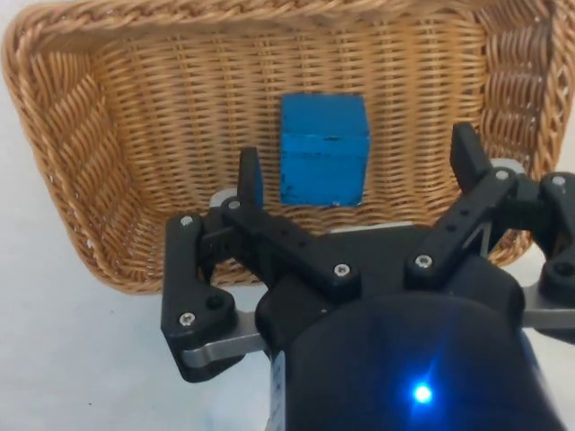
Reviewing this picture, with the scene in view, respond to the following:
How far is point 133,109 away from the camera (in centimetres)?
35.1

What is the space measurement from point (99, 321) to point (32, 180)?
15.0cm

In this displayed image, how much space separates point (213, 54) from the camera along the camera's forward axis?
331 millimetres

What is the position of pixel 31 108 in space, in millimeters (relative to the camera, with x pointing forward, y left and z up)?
(292, 136, 62)

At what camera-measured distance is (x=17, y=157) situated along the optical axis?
0.38 metres

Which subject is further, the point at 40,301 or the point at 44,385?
the point at 44,385

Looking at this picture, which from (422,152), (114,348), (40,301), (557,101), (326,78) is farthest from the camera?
(114,348)

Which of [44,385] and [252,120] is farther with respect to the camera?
[44,385]

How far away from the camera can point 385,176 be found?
1.266 feet

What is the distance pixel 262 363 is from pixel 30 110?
1.060 feet

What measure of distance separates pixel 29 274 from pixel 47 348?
0.10 metres

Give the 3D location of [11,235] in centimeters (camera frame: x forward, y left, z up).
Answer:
(42.6, 21.5, -0.8)

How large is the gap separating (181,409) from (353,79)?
0.39 m

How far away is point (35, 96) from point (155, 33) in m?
0.08

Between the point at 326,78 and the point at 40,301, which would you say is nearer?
the point at 326,78

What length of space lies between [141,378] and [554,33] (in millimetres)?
454

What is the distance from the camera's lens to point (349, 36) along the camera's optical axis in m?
0.33

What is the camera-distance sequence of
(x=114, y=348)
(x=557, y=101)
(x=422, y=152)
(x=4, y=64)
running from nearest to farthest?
1. (x=4, y=64)
2. (x=557, y=101)
3. (x=422, y=152)
4. (x=114, y=348)

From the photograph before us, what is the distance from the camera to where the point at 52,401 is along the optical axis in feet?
1.83

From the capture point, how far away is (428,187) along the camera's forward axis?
0.39m

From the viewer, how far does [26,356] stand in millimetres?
515

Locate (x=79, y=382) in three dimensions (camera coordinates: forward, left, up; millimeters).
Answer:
(541, 206, -155)

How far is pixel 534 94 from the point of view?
0.32m
